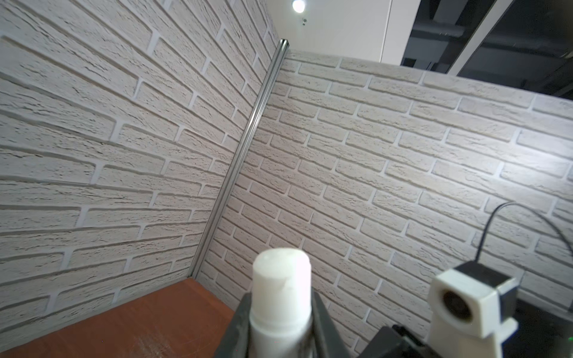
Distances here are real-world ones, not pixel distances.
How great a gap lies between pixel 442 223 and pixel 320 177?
0.369 meters

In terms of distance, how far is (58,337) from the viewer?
0.419m

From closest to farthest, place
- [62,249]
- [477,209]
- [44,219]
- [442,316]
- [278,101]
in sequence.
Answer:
1. [442,316]
2. [44,219]
3. [62,249]
4. [477,209]
5. [278,101]

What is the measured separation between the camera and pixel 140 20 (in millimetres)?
387

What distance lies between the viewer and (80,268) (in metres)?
0.461

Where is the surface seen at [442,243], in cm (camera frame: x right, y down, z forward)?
(45.8, 15.1, 57.3)

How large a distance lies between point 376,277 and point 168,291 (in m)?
0.670

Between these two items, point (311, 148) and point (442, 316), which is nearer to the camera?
point (442, 316)

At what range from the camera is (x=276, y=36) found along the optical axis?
2.453 ft

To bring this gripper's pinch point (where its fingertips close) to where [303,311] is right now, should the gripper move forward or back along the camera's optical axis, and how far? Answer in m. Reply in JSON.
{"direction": "back", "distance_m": 0.019}

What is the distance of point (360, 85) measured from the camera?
0.681 meters

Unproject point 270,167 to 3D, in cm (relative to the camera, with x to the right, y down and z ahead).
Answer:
(-4.3, -6.8, 77.4)

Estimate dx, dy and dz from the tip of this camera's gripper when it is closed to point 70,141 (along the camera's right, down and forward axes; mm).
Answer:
(-385, -128, 275)

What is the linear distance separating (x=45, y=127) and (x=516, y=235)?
41.15 inches

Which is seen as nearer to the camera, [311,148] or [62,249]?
[62,249]

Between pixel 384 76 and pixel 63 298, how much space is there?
102.3 cm

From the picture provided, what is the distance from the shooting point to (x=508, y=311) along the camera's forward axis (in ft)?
0.463

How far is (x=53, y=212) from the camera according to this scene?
38.4 cm

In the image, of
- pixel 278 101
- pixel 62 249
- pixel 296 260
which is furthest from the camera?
pixel 278 101

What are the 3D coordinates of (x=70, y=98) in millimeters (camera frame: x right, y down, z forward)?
(-363, -142, 347)

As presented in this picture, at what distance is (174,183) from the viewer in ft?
1.992

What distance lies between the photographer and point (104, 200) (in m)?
0.457

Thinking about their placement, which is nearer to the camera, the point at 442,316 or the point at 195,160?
the point at 442,316

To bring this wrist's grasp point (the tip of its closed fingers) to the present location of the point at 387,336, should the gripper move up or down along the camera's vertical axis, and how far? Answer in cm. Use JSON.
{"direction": "down", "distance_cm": 7.8}

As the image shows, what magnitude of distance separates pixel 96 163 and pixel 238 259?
52.6cm

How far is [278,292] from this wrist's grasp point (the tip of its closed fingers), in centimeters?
2.8
